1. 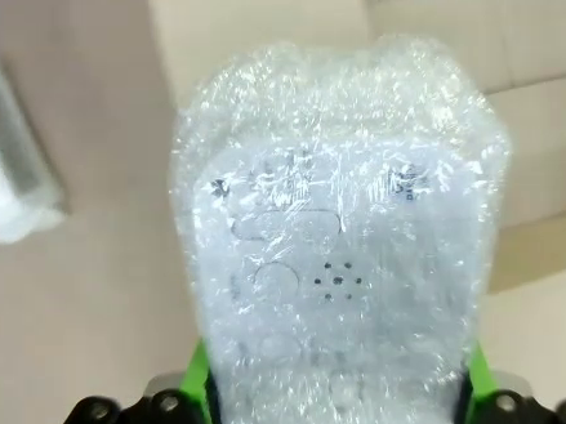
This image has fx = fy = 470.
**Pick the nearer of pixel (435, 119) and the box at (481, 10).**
Pixel (435, 119).

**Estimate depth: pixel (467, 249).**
10cm.

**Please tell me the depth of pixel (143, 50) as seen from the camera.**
38cm.

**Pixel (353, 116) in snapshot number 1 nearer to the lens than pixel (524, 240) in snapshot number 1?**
Yes.

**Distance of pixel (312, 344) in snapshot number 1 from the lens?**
11cm.

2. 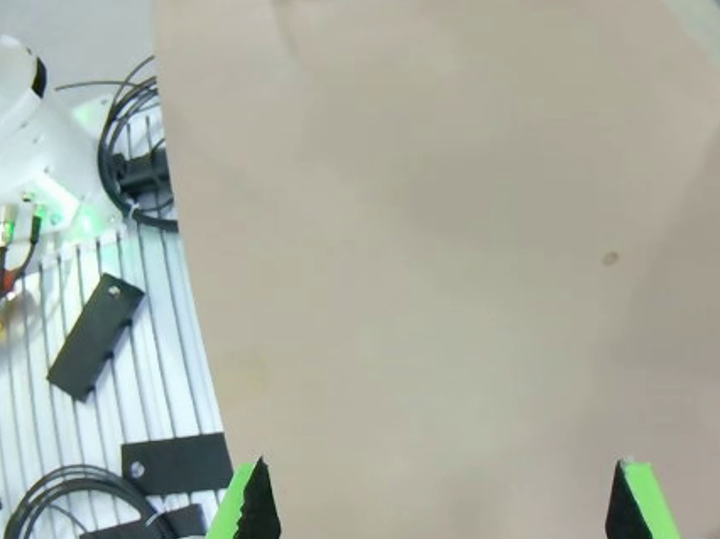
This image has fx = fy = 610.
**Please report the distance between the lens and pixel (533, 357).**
47cm.

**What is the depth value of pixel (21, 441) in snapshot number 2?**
64cm.

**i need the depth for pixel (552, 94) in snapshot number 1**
35cm.

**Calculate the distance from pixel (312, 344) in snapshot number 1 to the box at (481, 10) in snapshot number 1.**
35cm.

